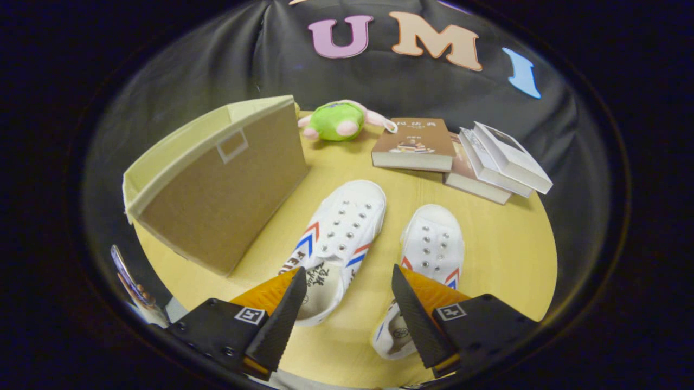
Which object lies further away from the lens, the spot at (474, 270) or the spot at (387, 190)?
(A) the spot at (474, 270) (B) the spot at (387, 190)
Answer:
B
Is the spot at (303, 198) nearer than 13 centimetres to the camera or not?
(A) Yes (B) No
Answer:
B
Which is closest to the camera between the spot at (210, 207) and the spot at (424, 209)?
(A) the spot at (210, 207) (B) the spot at (424, 209)
Answer:
A
I need the actual distance from the spot at (387, 190) to the spot at (474, 270), not the on-screen one.
(A) 44.7 centimetres (B) 22.1 centimetres
Answer:
B
Straight-line distance, the spot at (250, 223) to the spot at (303, 198)?
(A) 6.7 centimetres (B) 10.7 centimetres
Answer:
B
Compare the depth of the spot at (250, 223) and the spot at (213, 254). Which is farther?
(A) the spot at (213, 254) (B) the spot at (250, 223)
Answer:
B
